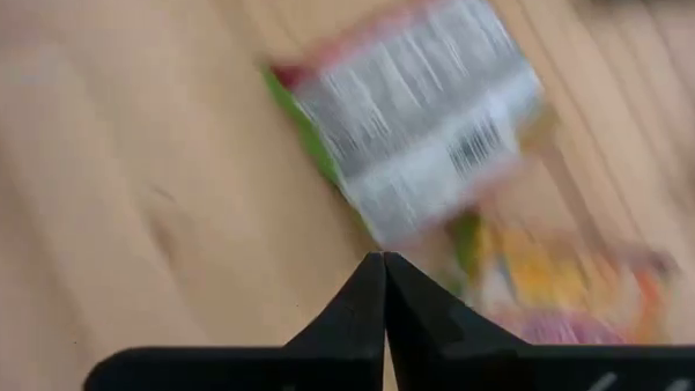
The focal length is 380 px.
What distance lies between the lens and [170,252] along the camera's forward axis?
180mm

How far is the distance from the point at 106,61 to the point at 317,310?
6.35 inches

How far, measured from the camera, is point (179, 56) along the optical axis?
19.1cm

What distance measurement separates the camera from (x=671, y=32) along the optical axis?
10.61 inches

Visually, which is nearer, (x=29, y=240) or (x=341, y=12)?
(x=29, y=240)

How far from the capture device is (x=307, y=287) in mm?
192

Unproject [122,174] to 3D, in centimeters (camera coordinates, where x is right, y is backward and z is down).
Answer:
(-10.8, -18.0, -1.0)

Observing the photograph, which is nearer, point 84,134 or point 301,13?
point 84,134

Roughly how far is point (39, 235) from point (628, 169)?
0.34 metres

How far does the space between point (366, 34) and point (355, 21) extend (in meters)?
0.04

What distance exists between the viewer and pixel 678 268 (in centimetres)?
24.6

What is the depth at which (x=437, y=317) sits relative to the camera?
6.7 centimetres

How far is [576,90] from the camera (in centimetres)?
24.5

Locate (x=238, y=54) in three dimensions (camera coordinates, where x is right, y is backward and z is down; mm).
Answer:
(-57, -198, -74)

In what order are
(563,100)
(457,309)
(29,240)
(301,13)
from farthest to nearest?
(563,100) > (301,13) > (29,240) > (457,309)

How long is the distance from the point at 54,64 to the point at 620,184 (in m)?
0.33

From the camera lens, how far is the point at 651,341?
22.6cm

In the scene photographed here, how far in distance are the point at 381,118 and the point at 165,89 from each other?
109mm

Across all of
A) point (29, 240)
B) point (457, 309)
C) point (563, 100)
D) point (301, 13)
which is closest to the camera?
point (457, 309)

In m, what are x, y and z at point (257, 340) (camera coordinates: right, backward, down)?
(-0.045, -0.184, 0.072)

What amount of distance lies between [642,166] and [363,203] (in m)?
0.21

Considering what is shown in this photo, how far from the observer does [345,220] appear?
0.20 meters

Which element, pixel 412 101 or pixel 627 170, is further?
pixel 627 170
